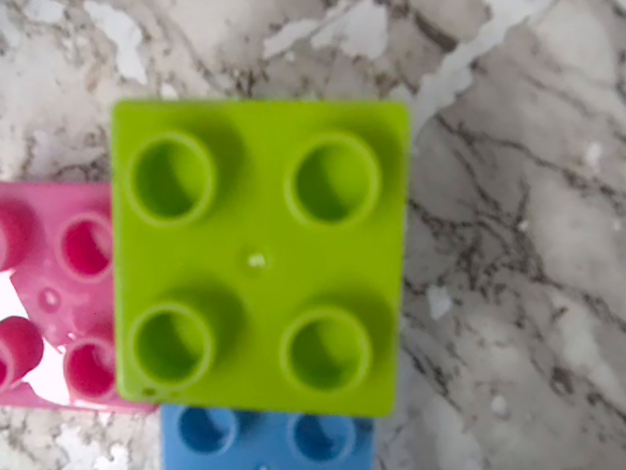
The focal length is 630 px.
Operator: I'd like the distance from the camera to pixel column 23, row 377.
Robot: roughly 3.4 inches
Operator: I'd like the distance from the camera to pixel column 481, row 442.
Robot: roughly 4.3 inches
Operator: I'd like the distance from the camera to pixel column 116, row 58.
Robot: roughly 4.1 inches
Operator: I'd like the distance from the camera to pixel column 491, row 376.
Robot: roughly 4.2 inches
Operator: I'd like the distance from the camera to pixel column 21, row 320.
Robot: roughly 3.4 inches
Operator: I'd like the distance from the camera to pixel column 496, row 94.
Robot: roughly 4.1 inches
